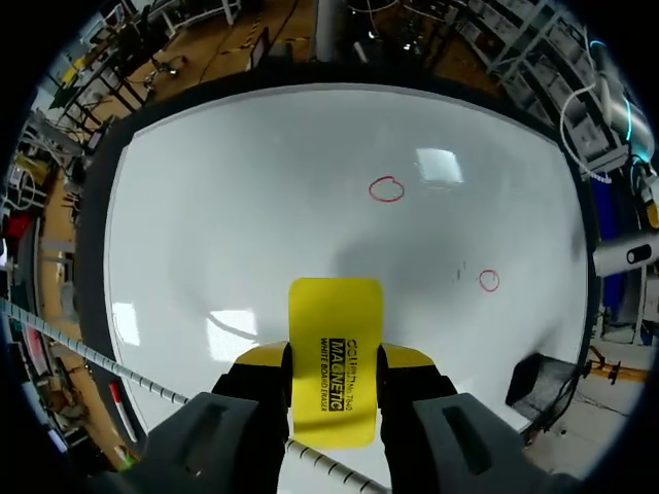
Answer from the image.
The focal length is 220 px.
camera to the eraser seen at (335, 354) distance pls
Reply in plain English.
Answer:
It's about 0.097 metres away.
which is nearer, the spot at (217, 373) or the spot at (466, 143)
Reply in plain English.
Answer:
Should be the spot at (217, 373).
Distance of the spot at (465, 199) from the lens? Reply in plain English.
Answer:
The spot at (465, 199) sits about 0.208 metres away.
